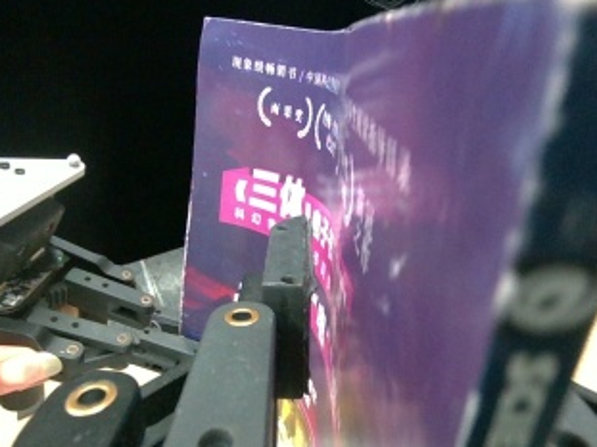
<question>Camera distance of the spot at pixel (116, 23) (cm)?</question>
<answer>102.6 centimeters</answer>
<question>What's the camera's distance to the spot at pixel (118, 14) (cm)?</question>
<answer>101.7 centimeters</answer>
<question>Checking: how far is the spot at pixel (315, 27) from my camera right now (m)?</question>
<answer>1.281 meters</answer>
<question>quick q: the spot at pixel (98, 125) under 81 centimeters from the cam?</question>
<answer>nope</answer>
